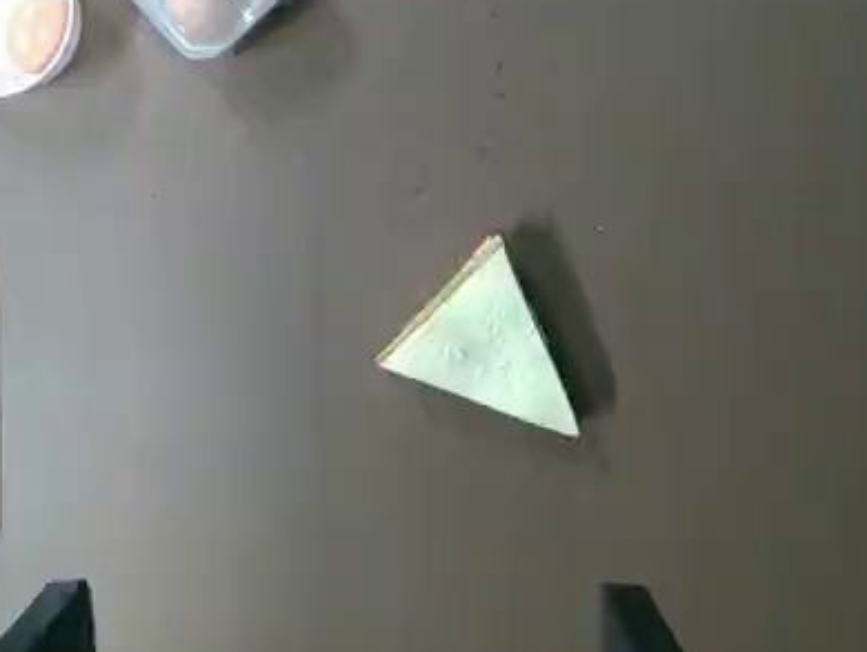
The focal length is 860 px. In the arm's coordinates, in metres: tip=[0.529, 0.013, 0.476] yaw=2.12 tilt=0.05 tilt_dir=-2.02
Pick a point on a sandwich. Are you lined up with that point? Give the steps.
Sandwich: at (481, 348)
Where the gripper would land: (408, 328)
Error right in the picture ≈ 0.048 m
Error up in the picture ≈ -0.013 m
Picture right, in the arm's axes = (cos(yaw), sin(yaw)) = (cos(2.12), sin(2.12)) = (-0.522, 0.853)
Picture up, in the arm's axes = (-sin(yaw), cos(yaw)) = (-0.853, -0.522)
Move = error right × picture right + error up × picture up = 0.048 × (-0.522, 0.853) + (-0.013) × (-0.853, -0.522) = (-0.014, 0.048) m
New position = tip + move = (0.529, 0.013) + (-0.014, 0.048) = (0.515, 0.061) m
Length of the move = √((-0.014)² + 0.048²) = 0.050 m
Lined up (within 0.02 m)? 0.050 ≥ 0.02, so no
